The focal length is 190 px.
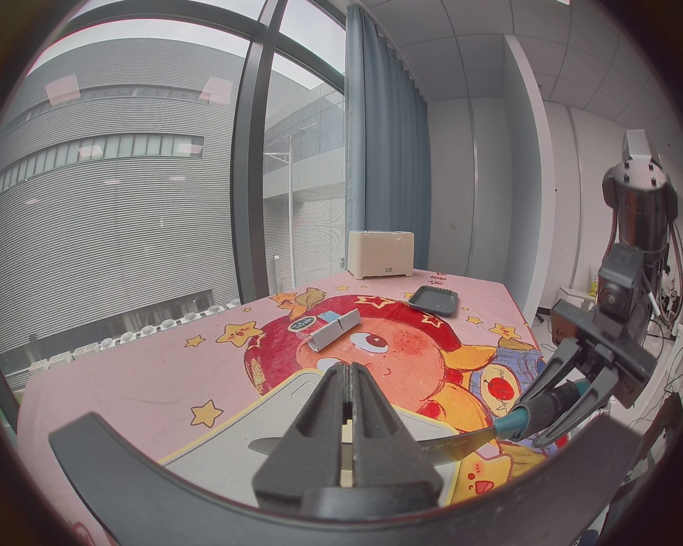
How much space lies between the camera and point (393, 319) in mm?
364

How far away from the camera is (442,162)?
2.177 meters

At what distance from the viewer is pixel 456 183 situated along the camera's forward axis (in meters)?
2.151

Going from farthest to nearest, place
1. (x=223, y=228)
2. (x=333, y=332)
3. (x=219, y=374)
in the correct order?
(x=223, y=228), (x=333, y=332), (x=219, y=374)

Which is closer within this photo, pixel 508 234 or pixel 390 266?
pixel 390 266

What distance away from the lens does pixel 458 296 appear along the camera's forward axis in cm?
47.1

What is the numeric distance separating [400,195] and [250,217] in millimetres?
1303

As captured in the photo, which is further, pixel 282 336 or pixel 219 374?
pixel 282 336

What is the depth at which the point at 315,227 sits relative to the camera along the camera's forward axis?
112.0 cm

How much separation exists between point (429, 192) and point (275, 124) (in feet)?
7.166

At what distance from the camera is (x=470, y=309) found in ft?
1.279

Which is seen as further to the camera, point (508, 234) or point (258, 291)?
point (508, 234)

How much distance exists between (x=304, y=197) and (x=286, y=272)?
44.2cm

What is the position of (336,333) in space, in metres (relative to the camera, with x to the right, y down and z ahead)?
(-0.007, 0.100, 0.294)

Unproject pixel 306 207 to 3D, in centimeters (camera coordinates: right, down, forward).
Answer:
(-20.2, -37.6, 103.3)

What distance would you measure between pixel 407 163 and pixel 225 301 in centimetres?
185.2

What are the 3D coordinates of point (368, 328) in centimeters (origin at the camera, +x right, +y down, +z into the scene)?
(4.9, 10.4, 32.8)

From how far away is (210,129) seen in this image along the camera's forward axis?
548 millimetres

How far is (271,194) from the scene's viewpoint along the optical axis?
0.840m

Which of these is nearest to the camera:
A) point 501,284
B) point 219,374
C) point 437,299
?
point 219,374

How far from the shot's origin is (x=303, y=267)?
3.600 feet

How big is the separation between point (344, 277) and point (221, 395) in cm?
52.4

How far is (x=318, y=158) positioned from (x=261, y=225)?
638mm
